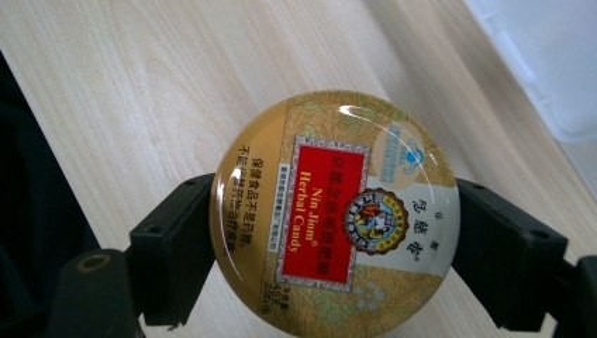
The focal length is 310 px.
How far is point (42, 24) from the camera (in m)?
0.168
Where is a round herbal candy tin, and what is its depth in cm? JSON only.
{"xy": [334, 211], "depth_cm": 7.2}
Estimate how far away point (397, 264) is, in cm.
7.2
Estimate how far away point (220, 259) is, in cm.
7.2
